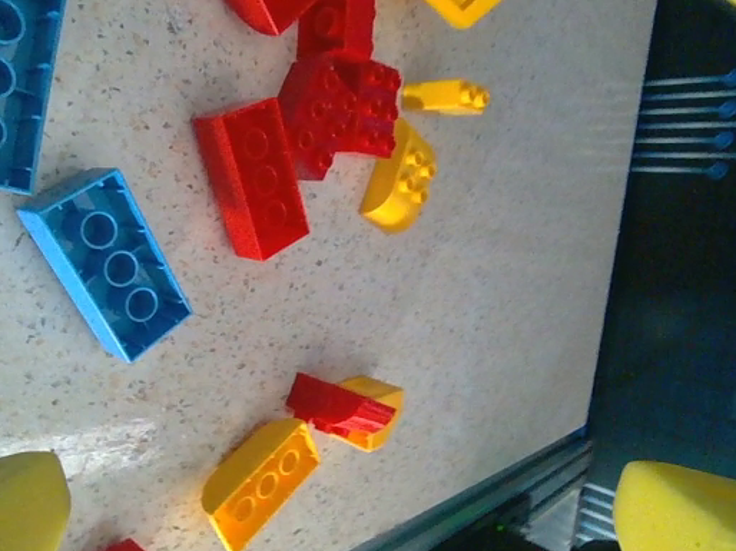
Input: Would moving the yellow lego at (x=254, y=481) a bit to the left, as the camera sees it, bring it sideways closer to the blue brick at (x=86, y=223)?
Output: yes
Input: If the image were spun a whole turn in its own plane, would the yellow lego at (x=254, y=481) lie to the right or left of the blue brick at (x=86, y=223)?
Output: right
